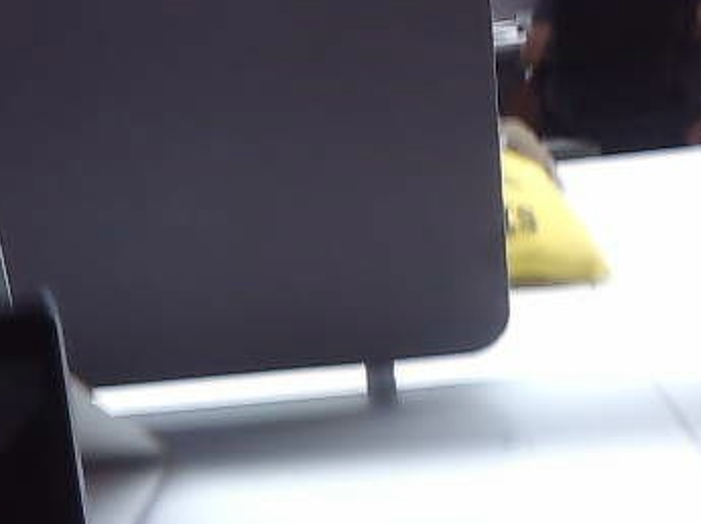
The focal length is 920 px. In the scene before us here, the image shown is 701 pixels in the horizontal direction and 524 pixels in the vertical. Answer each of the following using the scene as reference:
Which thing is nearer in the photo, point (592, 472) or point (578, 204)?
point (592, 472)

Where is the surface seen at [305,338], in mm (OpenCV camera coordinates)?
(-35, 59, 710)

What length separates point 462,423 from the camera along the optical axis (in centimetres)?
66.7

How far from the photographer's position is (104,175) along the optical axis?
673 mm

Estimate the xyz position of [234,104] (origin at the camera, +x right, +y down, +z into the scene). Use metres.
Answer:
(-0.082, -0.111, 0.653)

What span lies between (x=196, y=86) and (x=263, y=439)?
25.9 centimetres

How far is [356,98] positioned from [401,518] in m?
0.29

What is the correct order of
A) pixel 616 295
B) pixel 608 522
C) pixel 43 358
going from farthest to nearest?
pixel 616 295 → pixel 608 522 → pixel 43 358

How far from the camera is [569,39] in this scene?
3297 mm

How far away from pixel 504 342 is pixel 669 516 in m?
0.29

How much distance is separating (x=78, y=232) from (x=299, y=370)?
199mm

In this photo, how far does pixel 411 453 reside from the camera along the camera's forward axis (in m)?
0.63

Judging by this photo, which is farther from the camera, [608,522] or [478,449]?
[478,449]

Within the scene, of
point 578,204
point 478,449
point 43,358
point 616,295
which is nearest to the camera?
point 43,358

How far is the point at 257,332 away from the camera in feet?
2.33

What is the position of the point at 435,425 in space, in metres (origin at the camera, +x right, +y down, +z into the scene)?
(0.062, 0.118, 0.668)

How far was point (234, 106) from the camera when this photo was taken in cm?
65.3

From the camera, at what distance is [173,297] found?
27.67 inches

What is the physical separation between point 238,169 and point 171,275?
0.323ft

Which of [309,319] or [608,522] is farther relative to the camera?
[309,319]

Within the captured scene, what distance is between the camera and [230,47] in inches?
25.20

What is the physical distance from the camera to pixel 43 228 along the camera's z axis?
0.69 m

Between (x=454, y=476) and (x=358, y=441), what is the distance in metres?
0.09
